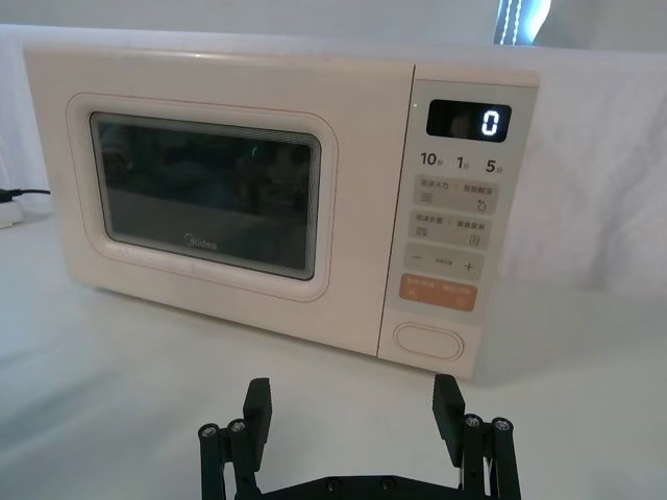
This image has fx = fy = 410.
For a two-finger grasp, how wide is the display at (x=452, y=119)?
2.3 cm
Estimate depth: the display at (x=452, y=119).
27.6 cm
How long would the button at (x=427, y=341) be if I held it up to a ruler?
5.6 cm
